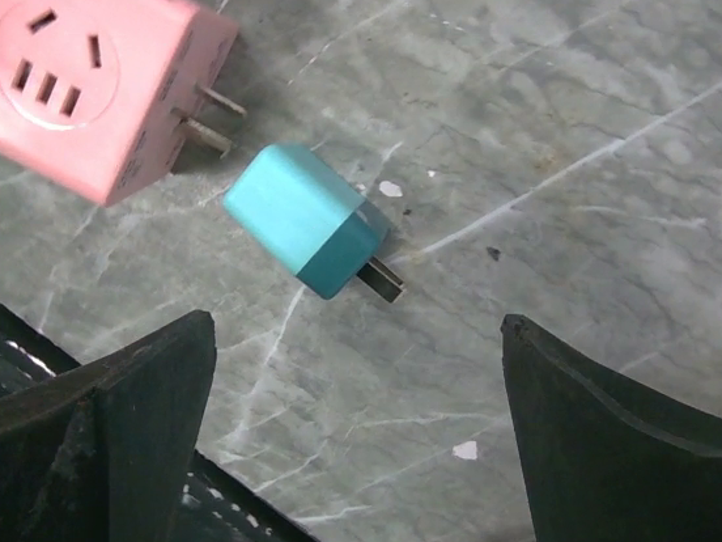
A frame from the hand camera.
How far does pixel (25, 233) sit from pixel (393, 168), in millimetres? 144 millimetres
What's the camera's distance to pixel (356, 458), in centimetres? Approximately 23.0 centimetres.
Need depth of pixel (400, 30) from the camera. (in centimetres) Roughly 18.8 centimetres from the viewpoint.
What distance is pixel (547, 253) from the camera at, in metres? Somewhere near 0.201 metres.
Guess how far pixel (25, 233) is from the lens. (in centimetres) It's 22.2 centimetres away.
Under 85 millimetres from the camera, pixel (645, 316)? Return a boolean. false
